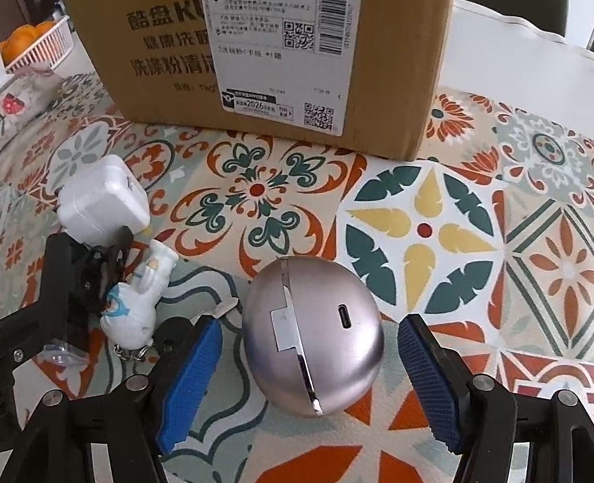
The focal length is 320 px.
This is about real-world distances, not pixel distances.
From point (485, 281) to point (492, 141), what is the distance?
0.10 m

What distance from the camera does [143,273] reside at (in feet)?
0.42

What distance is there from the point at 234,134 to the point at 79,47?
0.54 metres

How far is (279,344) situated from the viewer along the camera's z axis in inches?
4.00

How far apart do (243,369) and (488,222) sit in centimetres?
14.3

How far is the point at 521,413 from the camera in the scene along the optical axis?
0.198 ft

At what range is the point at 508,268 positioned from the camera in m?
0.13

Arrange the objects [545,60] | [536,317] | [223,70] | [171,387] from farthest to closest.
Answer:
[545,60] → [223,70] → [536,317] → [171,387]

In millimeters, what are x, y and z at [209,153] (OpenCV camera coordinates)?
(-57, -56, 192)

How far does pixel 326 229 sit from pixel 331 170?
3.9 cm

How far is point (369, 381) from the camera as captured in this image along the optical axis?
0.10 meters

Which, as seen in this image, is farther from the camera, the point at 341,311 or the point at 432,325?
the point at 432,325

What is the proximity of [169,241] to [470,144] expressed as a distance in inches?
7.60

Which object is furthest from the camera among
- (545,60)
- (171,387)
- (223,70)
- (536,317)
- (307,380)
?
(545,60)

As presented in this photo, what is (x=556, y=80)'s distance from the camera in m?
0.22

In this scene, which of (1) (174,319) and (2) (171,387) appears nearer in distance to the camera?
(2) (171,387)

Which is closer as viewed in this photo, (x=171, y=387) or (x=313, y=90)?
(x=171, y=387)

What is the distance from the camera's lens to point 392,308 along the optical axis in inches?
5.21

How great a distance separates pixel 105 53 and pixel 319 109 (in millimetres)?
156

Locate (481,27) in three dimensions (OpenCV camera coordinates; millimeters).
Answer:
(229, -270, 277)

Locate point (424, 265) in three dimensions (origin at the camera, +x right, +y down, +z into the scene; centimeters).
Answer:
(6.0, 1.1, 14.0)

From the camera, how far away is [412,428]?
106 millimetres

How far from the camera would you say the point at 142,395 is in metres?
0.07
